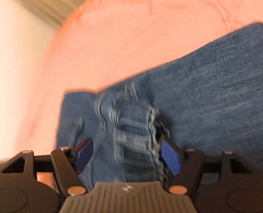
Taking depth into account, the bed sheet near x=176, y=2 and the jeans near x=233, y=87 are 10 inches apart.
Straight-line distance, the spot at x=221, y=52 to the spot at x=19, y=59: 62 inches.
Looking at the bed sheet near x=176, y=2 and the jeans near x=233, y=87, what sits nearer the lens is the jeans.
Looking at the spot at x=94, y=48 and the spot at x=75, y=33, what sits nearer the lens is the spot at x=94, y=48.
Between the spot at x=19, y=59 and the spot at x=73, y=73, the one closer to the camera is the spot at x=73, y=73.
